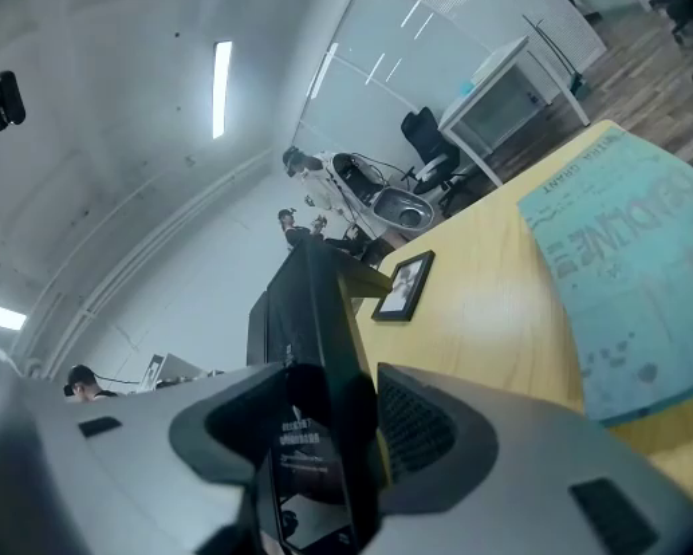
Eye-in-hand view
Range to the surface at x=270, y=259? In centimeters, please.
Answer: About 318.1 centimeters.
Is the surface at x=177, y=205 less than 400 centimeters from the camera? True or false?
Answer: True.
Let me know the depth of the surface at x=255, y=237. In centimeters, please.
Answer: About 317.4 centimeters.
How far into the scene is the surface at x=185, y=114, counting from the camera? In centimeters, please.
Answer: About 191.8 centimeters.
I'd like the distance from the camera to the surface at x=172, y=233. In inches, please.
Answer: About 89.2 inches.
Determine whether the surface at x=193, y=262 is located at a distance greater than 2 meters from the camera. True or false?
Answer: True.
